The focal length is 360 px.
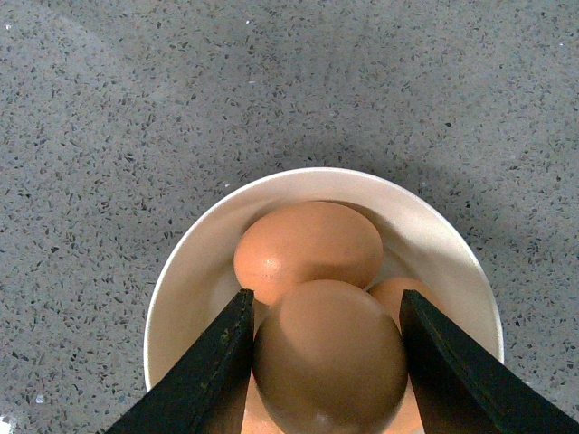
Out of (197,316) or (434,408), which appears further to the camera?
(197,316)

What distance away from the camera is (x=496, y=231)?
0.172 meters

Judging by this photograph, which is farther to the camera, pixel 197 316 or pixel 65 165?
pixel 65 165

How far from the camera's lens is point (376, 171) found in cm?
17.6

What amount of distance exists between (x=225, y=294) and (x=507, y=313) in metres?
0.129

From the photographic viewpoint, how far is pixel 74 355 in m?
0.159

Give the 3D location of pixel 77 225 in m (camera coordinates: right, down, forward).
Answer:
(-0.101, 0.002, 0.170)

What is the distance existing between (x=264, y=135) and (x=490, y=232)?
119 mm

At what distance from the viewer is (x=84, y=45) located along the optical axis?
7.38 inches

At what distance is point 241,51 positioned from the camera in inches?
7.38

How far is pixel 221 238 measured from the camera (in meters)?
0.136

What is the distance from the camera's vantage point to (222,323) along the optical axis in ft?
0.270

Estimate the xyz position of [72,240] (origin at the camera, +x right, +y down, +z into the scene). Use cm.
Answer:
(-10.3, 0.9, 16.9)

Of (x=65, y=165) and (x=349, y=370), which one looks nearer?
(x=349, y=370)

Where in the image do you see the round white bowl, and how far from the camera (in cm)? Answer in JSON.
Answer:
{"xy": [195, 261], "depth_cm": 13.1}

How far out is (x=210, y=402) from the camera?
6.6 centimetres

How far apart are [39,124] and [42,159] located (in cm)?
1.9

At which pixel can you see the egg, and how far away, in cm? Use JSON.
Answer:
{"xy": [329, 357], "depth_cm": 8.2}

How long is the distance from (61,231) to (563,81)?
0.264 m
